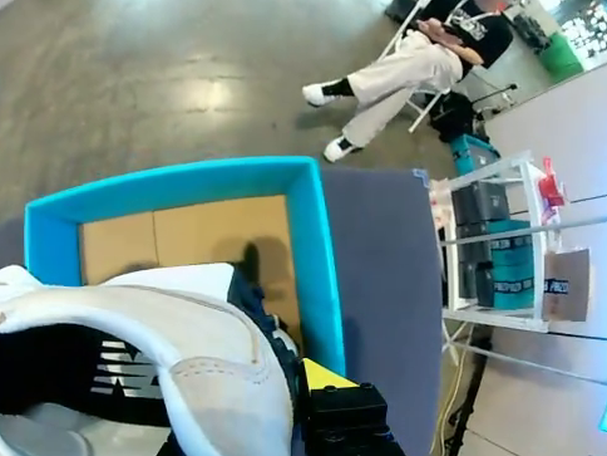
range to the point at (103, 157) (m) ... 1.025
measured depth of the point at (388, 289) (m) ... 0.466
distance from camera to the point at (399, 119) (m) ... 1.575
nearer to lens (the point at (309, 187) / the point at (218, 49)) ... point at (309, 187)
